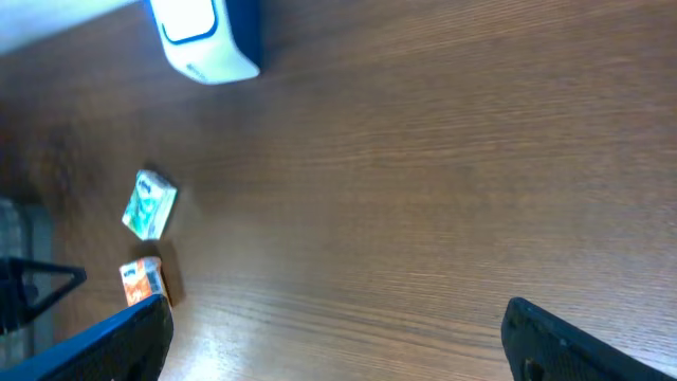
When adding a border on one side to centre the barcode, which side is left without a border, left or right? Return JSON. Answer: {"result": "right"}
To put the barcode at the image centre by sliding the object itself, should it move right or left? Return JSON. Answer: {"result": "right"}
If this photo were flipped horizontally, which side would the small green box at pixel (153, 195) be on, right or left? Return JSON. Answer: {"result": "right"}
